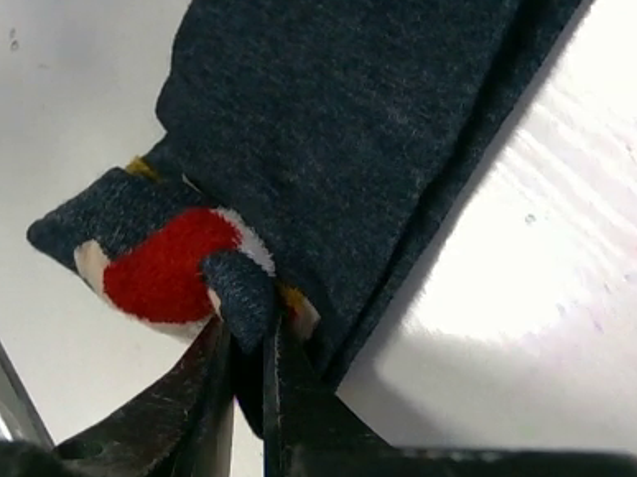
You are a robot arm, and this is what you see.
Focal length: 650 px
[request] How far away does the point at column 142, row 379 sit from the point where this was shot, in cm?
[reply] 18.4 cm.
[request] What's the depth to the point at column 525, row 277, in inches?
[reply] 5.0 in.
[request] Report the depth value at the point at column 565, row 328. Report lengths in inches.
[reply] 4.8 in.
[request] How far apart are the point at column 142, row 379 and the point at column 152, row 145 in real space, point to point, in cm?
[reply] 6.8 cm.
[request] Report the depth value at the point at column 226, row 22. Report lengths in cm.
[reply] 16.3 cm.
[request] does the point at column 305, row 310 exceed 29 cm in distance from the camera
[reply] No.
